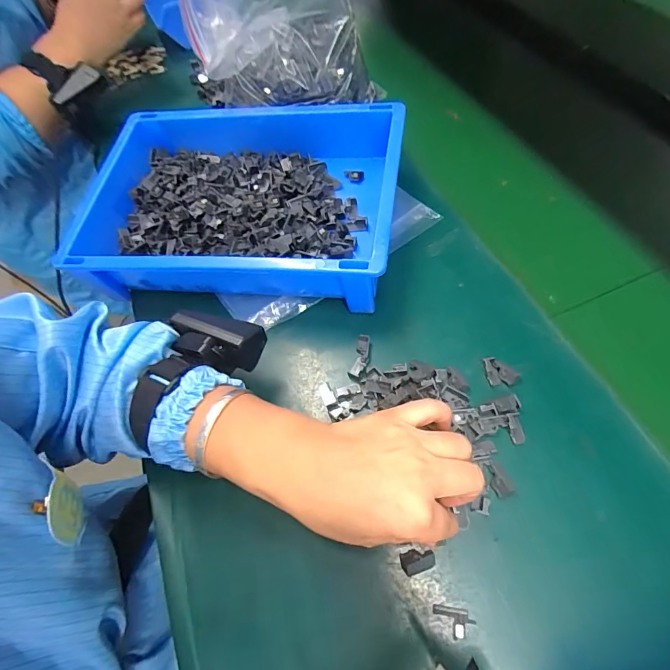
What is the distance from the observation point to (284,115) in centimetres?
41.1

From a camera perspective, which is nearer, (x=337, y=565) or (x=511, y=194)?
(x=337, y=565)

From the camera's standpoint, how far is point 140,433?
253 mm

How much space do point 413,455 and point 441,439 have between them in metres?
0.024

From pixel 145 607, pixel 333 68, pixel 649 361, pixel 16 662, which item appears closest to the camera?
pixel 16 662

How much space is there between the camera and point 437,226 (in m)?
0.396

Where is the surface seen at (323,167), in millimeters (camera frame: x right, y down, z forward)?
(-12, -184, 430)

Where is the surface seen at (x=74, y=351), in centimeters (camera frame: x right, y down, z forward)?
(-16.7, 1.1, 25.5)

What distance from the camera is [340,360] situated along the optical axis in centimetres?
34.2

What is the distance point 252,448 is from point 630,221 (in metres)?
0.666

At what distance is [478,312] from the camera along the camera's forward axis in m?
0.353

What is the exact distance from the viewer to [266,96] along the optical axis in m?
0.422

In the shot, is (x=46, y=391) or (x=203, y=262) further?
(x=203, y=262)

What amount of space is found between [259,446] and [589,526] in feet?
0.738

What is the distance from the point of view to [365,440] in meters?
0.225

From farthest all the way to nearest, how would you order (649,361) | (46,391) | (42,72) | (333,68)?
(42,72)
(333,68)
(649,361)
(46,391)

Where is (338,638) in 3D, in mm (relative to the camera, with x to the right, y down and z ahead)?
(2, 196, 252)

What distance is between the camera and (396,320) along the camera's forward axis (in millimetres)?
356

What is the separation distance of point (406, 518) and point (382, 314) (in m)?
0.196

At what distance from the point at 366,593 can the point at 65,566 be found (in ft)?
0.593

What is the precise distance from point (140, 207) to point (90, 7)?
0.334 metres

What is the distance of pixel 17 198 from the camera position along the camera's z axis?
609mm

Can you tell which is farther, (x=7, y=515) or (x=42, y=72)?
(x=42, y=72)
